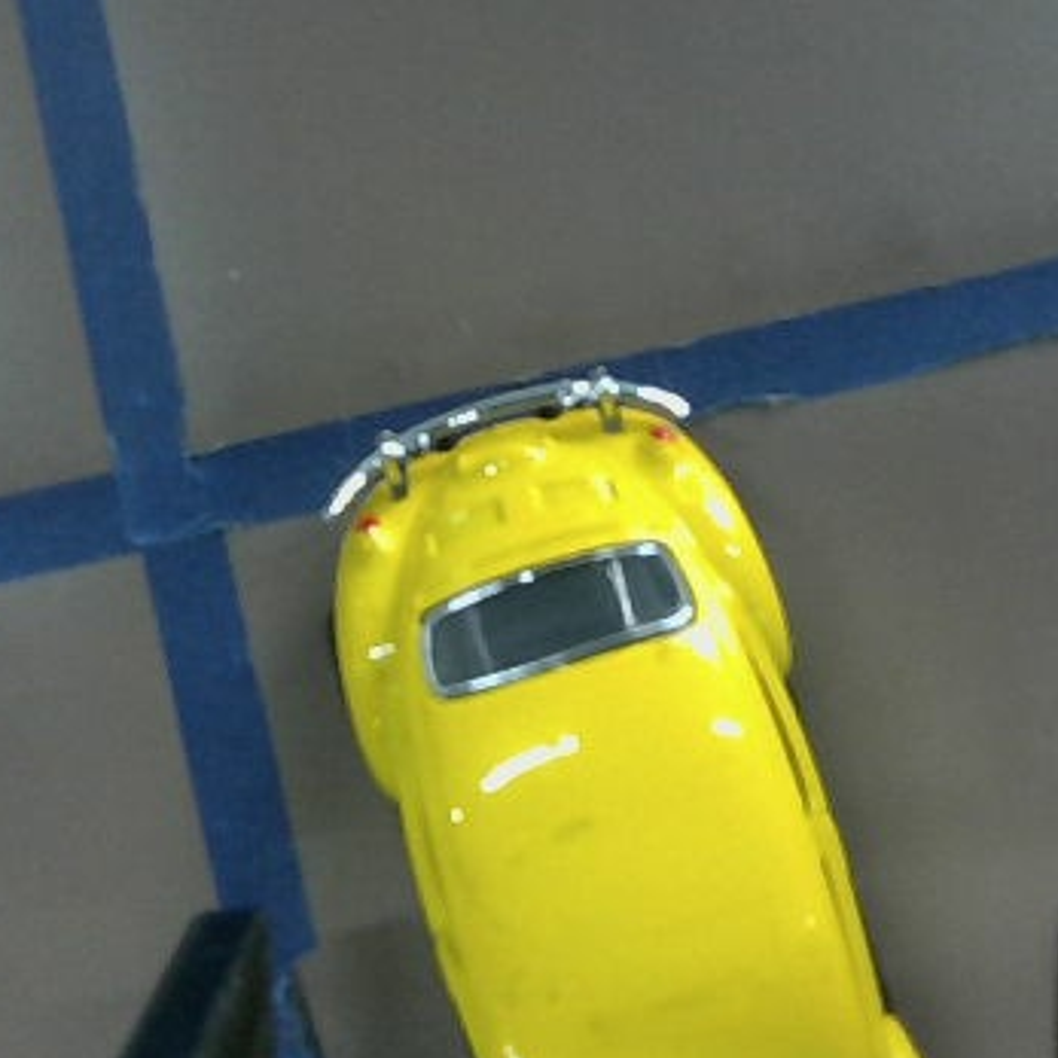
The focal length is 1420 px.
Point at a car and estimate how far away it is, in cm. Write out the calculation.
Pixel: (562, 632)
Endpoints: (415, 881), (810, 754)
Size in the image = √((810 - 415)² + (881 - 754)²) = 415 px
Real size ≈ 4.0 cm
Depth = focal length · real size / size in the image = 1420 · 4.0 / 415 = 13.7 cm
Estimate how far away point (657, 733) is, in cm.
13.1
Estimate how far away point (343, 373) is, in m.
0.17
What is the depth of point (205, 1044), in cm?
12.5
